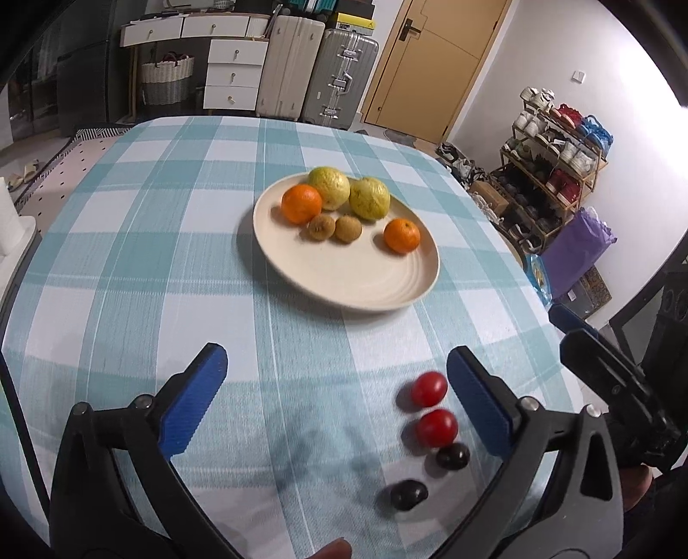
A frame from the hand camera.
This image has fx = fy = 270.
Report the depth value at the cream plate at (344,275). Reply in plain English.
The cream plate at (344,275) appears at a camera distance of 9.8 inches.
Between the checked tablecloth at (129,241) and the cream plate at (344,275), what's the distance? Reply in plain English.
The real-world distance between the checked tablecloth at (129,241) and the cream plate at (344,275) is approximately 8.7 inches.
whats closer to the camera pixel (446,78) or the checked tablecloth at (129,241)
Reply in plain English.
Of pixel (446,78) and the checked tablecloth at (129,241), the one in front from the camera's view is the checked tablecloth at (129,241).
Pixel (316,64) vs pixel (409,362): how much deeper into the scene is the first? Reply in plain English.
The difference in camera distance, pixel (316,64) minus pixel (409,362), is 39.9 inches.
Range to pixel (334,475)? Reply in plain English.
From the viewpoint of this photo, pixel (334,475) is 5.4 inches away.
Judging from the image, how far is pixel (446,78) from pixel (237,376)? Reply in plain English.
The actual distance between pixel (446,78) and pixel (237,376) is close to 101.7 inches.
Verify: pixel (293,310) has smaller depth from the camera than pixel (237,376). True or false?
False
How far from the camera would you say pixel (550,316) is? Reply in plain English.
Measured from the camera, pixel (550,316) is 6.6 inches away.
